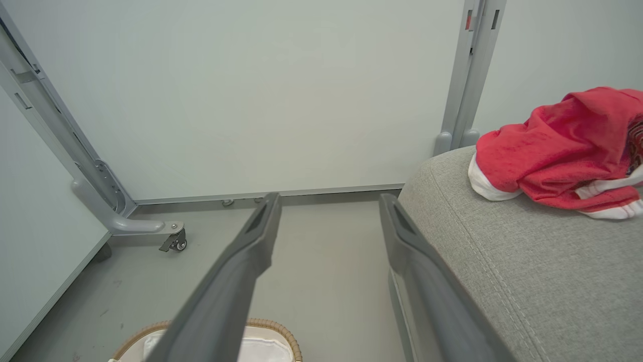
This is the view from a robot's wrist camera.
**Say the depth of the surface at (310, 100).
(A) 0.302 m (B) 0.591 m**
B

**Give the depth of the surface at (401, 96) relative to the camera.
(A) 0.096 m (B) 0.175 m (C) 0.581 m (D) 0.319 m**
C

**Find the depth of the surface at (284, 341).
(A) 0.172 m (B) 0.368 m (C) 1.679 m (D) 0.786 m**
B

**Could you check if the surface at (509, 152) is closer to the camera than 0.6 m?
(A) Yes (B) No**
A

